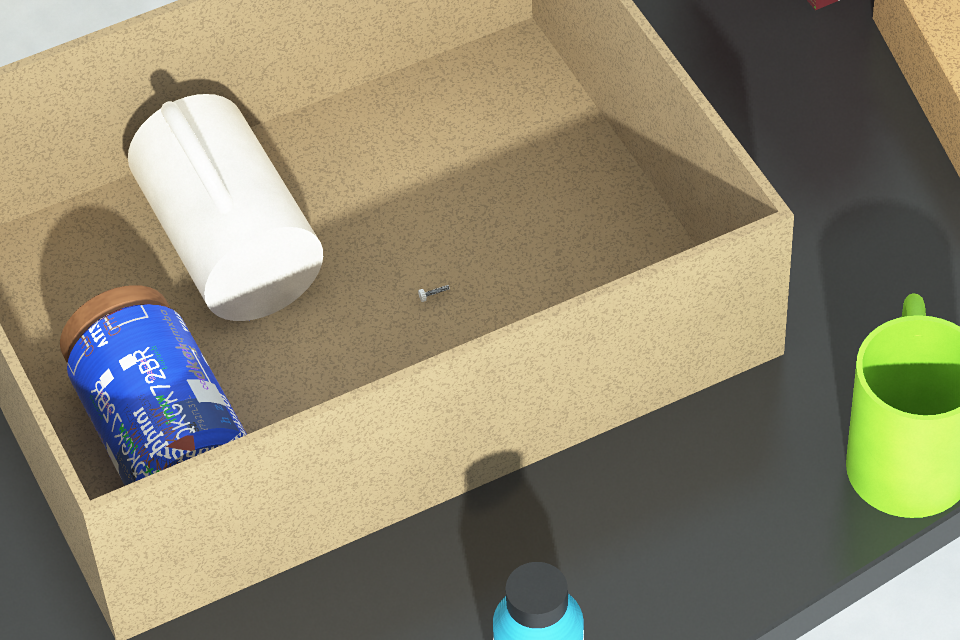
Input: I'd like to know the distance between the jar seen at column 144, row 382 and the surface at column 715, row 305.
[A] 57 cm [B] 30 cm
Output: B
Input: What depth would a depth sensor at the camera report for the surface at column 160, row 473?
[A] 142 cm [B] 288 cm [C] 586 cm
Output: A
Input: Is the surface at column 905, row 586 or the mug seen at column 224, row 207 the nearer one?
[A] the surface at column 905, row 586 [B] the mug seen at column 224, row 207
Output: B
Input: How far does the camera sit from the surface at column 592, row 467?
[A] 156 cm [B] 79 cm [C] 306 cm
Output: A
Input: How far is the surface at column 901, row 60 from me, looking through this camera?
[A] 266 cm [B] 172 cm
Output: B
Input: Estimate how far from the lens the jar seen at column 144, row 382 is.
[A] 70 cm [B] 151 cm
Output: B
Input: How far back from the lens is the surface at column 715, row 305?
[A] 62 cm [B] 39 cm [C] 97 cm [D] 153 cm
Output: D
